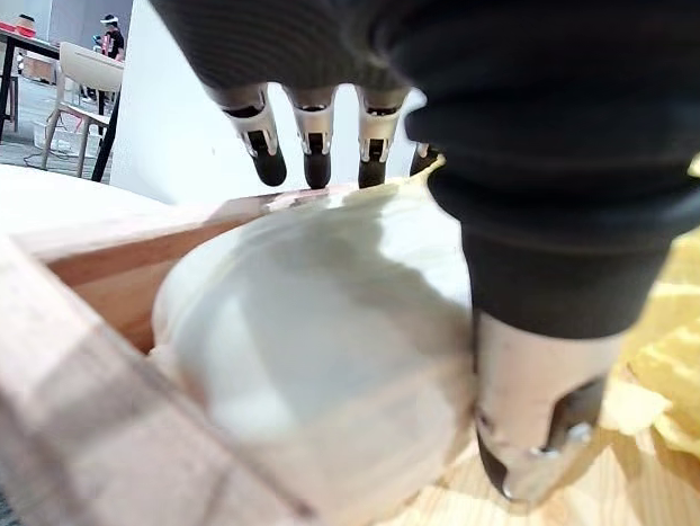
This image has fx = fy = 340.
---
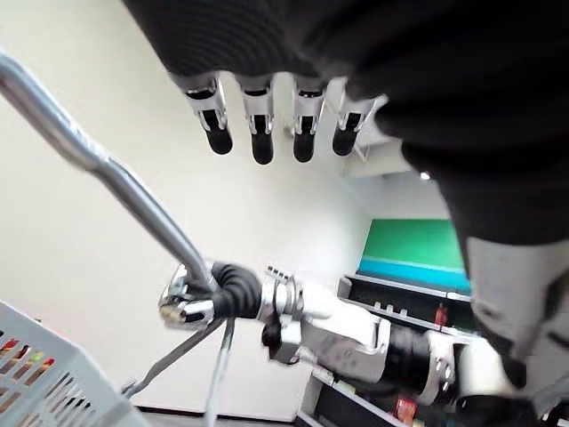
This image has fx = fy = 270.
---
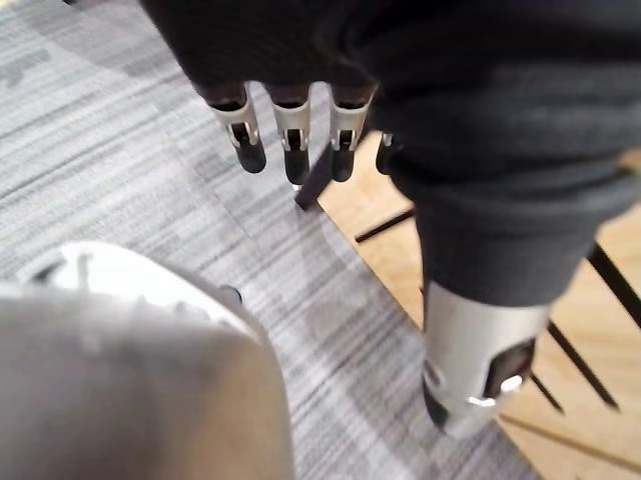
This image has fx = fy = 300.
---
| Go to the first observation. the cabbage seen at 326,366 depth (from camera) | 3.1 in |
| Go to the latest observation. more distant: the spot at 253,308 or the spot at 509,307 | the spot at 253,308 |
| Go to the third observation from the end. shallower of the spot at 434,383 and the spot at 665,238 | the spot at 665,238 |
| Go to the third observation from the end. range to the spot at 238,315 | 3.4 in |
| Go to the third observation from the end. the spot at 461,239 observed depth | 2.7 in |
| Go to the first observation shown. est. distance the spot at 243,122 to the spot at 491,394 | 4.9 in |
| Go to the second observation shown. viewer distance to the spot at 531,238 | 4.4 in |
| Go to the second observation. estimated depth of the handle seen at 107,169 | 7.9 in |
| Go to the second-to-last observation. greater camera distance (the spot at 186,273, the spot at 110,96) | the spot at 110,96 |
